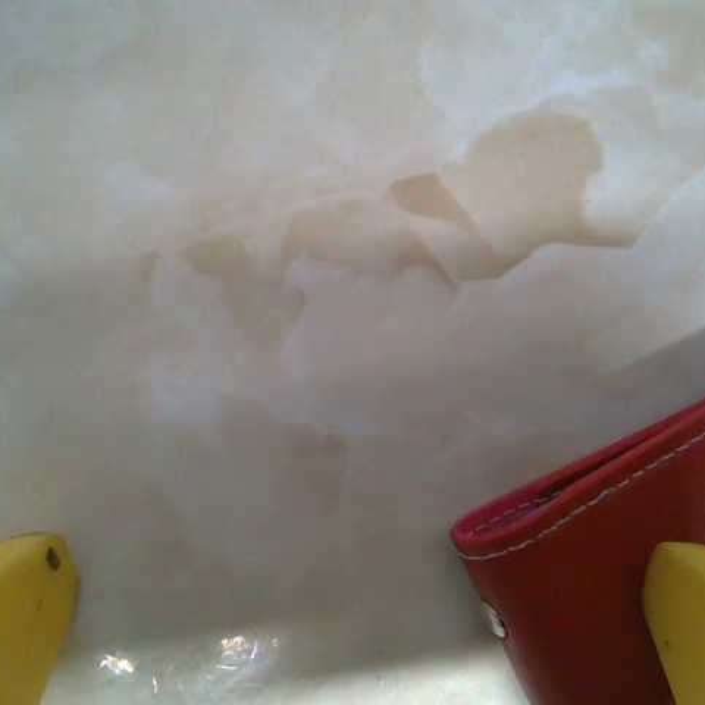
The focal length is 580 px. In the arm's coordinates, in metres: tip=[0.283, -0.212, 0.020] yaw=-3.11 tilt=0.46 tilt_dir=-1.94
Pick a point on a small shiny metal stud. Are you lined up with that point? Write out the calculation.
Small shiny metal stud: at (495, 620)
Where the gripper would land: (349, 550)
Error right in the image ≈ 0.024 m
Error up in the image ≈ -0.010 m
Image right, in the arm's axes = (cos(yaw), sin(yaw)) = (cos(-3.11), sin(-3.11)) = (-1.000, -0.032)
Image up, in the arm's axes = (-sin(yaw), cos(yaw)) = (0.032, -1.000)
Move = error right × image right + error up × image up = 0.024 × (-1.000, -0.032) + (-0.010) × (0.032, -1.000) = (-0.024, 0.009) m
Goal = tip + move = (0.283, -0.212) + (-0.024, 0.009) = (0.259, -0.203) m
Length of the move = √((-0.024)² + 0.009²) = 0.026 m
Lined up (within 0.02 m)? 0.026 ≥ 0.02, so no
